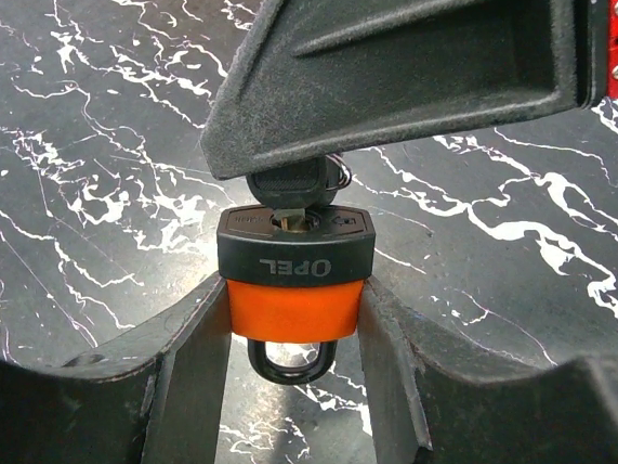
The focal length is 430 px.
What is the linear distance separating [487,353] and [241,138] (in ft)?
0.232

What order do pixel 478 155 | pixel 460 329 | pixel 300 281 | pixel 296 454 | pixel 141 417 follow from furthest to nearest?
pixel 478 155, pixel 460 329, pixel 296 454, pixel 300 281, pixel 141 417

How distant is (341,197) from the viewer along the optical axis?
275 millimetres

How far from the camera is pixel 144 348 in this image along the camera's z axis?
8.0 cm

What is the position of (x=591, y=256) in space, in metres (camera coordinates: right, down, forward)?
(0.162, 0.014, 0.244)

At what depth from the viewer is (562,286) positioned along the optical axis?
0.779 ft

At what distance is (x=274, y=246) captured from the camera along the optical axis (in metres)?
0.120

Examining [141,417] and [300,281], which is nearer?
[141,417]

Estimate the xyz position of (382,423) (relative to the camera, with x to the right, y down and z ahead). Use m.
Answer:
(0.017, 0.045, 0.100)

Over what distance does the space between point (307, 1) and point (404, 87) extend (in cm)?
2.7

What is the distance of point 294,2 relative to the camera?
8.7cm

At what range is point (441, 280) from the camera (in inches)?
9.63

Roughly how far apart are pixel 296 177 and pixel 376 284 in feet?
0.142

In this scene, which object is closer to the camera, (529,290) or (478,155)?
(529,290)

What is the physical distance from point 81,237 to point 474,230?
0.251 meters

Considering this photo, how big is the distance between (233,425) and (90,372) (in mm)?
175

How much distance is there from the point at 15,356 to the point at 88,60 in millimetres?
253

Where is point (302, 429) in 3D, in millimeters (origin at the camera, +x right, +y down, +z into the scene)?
(-3, 100, 214)

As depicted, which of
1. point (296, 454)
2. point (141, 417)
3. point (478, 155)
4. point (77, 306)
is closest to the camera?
point (141, 417)

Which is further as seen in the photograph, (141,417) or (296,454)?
(296,454)

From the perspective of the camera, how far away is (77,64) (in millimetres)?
360

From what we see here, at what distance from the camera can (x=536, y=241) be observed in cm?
25.1

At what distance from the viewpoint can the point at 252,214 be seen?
0.449 ft
